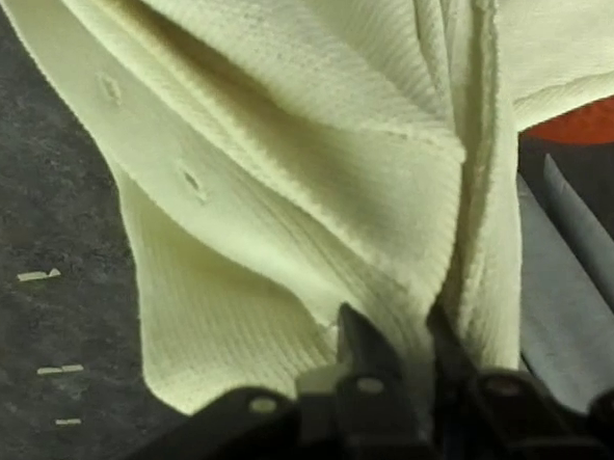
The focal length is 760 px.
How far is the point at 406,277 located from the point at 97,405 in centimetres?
227.6

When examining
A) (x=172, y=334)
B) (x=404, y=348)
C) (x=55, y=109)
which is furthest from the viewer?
(x=55, y=109)

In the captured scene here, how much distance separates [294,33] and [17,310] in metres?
1.888

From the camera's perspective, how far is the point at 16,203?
1.646 metres

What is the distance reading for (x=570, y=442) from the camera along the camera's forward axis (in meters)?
0.107

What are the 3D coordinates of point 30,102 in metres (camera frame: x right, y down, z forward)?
(-0.549, -0.254, 1.483)

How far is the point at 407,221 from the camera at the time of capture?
0.169 meters

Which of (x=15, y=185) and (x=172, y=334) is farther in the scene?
(x=15, y=185)

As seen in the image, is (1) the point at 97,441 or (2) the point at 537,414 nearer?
(2) the point at 537,414

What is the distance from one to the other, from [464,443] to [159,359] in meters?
0.097

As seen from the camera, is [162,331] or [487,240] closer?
[487,240]

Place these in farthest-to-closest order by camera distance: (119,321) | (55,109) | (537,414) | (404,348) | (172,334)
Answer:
(119,321), (55,109), (172,334), (404,348), (537,414)

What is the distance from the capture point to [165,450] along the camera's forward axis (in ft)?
0.352

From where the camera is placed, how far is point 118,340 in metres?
2.074

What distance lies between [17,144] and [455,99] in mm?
1510

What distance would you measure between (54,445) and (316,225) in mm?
2459

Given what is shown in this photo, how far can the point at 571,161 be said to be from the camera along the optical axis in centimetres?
205.3

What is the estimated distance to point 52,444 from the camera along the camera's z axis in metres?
2.384

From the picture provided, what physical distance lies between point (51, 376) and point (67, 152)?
821 millimetres

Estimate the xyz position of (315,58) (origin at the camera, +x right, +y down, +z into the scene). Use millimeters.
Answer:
(2, -38, 173)

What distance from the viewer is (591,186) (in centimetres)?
214.3

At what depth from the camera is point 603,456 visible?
103 millimetres

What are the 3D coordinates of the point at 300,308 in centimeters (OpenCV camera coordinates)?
(-0.2, 1.9, 18.7)
